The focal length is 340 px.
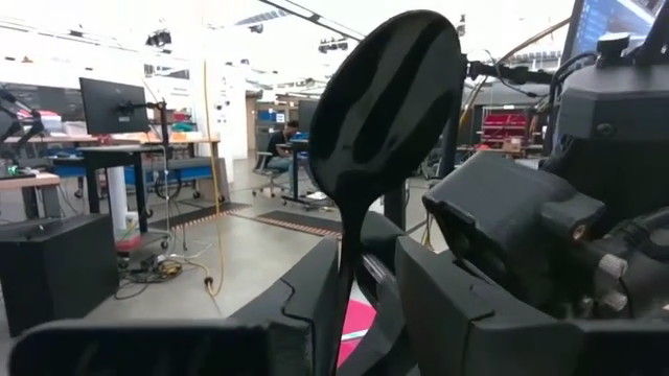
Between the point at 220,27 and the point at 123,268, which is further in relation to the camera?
the point at 220,27

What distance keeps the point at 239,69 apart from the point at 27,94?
296.1 cm

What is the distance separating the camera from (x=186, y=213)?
449.4cm

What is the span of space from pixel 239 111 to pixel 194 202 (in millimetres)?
1926

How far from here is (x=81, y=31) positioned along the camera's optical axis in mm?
4596

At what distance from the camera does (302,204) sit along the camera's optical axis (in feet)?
17.09

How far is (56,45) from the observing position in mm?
4373

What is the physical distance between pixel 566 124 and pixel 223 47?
646.3 centimetres

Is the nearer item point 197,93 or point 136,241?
point 136,241

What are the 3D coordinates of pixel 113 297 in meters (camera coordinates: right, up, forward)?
(-1.644, -0.778, 2.457)

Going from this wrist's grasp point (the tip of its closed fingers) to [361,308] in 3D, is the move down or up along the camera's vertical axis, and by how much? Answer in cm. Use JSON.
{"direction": "down", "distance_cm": 14.5}

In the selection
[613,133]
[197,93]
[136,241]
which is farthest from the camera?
[197,93]

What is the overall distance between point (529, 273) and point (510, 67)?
111.2 centimetres

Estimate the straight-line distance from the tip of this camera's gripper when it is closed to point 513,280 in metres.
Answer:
0.06

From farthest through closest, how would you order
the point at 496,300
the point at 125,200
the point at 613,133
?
the point at 125,200, the point at 613,133, the point at 496,300

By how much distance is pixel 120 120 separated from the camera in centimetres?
291.5

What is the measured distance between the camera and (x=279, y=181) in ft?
21.45

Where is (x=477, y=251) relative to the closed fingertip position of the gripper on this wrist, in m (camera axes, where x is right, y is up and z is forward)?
(0.046, -0.005, 0.025)

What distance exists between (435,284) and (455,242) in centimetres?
7.9

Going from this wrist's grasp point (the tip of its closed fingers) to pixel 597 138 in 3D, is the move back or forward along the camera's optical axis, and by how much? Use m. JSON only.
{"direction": "forward", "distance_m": 0.029}

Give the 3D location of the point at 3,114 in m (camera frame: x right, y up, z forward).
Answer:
(-2.468, 0.568, 2.480)

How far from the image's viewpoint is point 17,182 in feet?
6.90

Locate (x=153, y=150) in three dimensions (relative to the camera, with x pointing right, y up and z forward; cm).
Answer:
(-171.6, 37.5, 313.2)

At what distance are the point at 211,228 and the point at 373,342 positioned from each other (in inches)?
168.60

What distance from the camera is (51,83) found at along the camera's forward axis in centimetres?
431.0

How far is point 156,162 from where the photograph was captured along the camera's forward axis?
3.55 meters

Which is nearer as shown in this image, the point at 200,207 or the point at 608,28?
the point at 608,28
